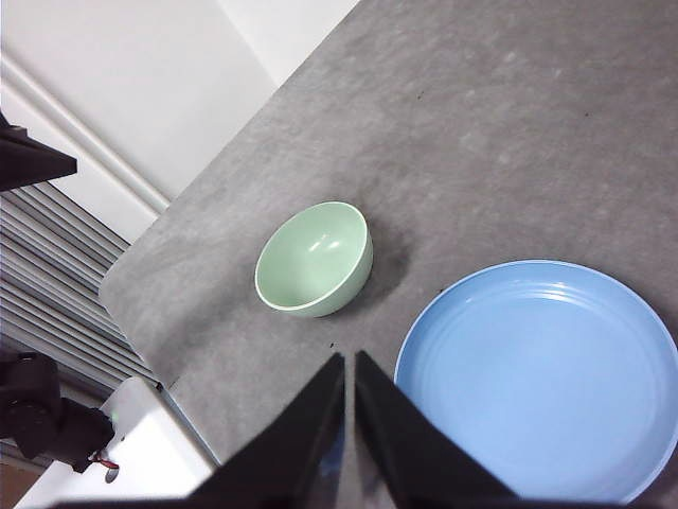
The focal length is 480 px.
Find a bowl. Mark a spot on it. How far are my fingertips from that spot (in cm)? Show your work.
Where the fingertips would meet: pixel (351, 368), depth ≈ 12.3 cm
Bowl: pixel (314, 259), depth ≈ 55.9 cm
Forward = object depth − fingertip depth = 55.9 − 12.3 = 43.6 cm
Right of the fingertips ≈ -4.0 cm
Down from the fingertips ≈ -2.3 cm
Distance = √(forward² + right² + down²) = √(43.6² + (-4.0)² + (-2.3)²) = 43.8 cm
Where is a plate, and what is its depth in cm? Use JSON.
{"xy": [537, 379], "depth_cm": 35.6}
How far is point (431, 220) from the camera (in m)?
0.502
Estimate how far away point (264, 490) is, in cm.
6.7
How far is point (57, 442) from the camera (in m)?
0.494
